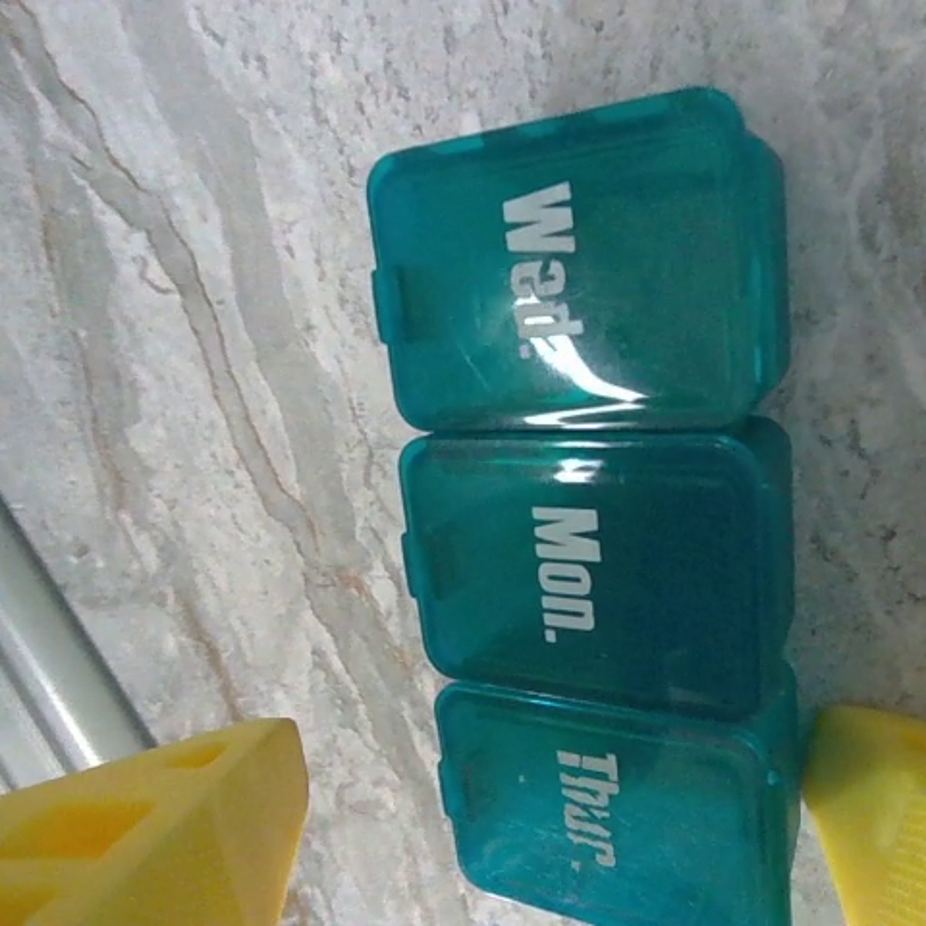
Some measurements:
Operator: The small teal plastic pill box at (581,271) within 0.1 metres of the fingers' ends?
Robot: Yes.
